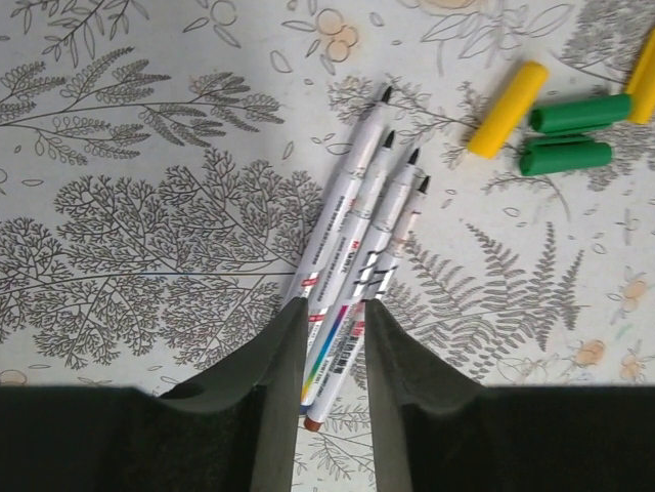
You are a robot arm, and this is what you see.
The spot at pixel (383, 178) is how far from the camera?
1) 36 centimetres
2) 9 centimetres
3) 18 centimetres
3
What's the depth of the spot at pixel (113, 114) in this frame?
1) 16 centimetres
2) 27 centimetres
1
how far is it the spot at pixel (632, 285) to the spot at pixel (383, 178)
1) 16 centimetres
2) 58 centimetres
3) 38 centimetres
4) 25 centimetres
1
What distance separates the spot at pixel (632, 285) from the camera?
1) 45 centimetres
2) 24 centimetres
2
